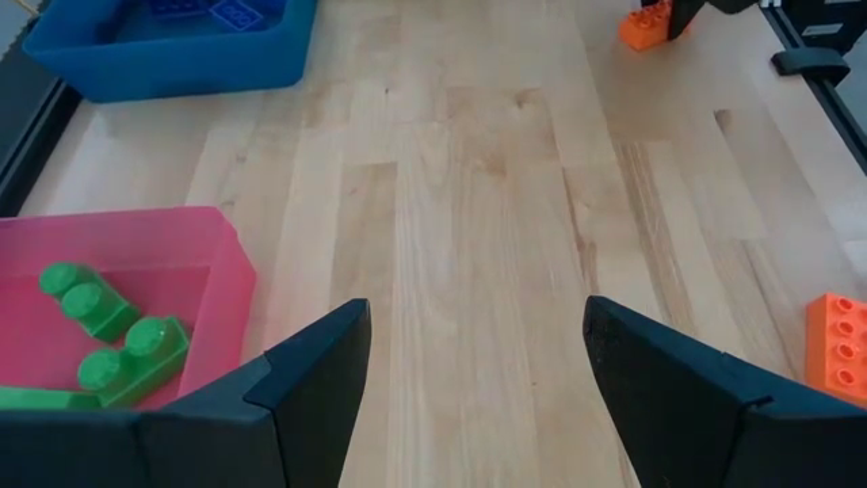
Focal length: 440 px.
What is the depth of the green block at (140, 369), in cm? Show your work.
Physical size ~ 3.6 cm
Endpoints: (125, 346), (155, 390)
Apparent size = sqrt((155 - 125)**2 + (390 - 346)**2) = 53 px
Distance = focal length * physical size / apparent size = 440 * 3.6 / 53 = 29.9 cm
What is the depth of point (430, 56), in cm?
45.8
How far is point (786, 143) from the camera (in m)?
0.365
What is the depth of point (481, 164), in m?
0.380
